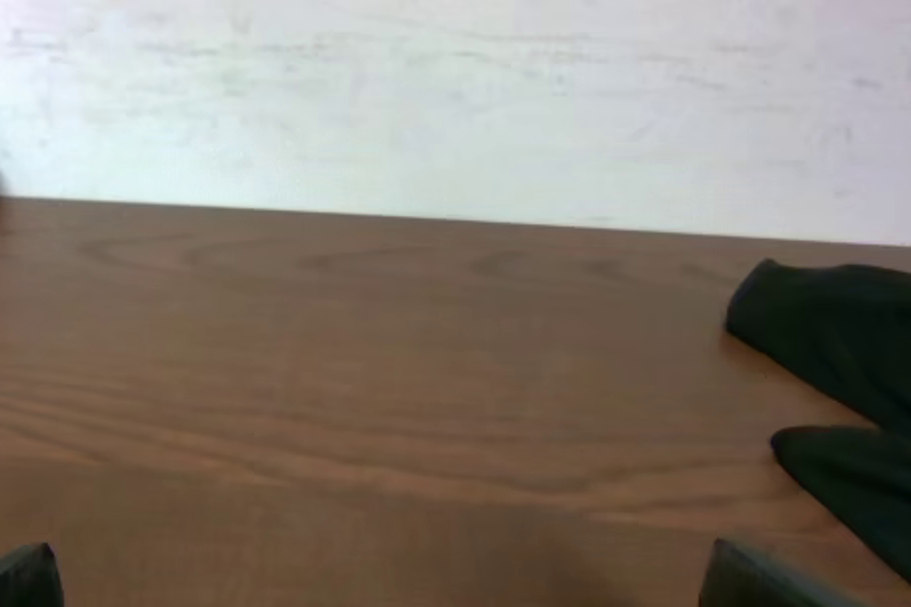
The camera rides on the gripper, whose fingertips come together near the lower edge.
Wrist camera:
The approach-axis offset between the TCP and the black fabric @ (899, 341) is 29.4 centimetres.
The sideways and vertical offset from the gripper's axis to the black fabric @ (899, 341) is 32.0 centimetres to the right and 8.4 centimetres down.
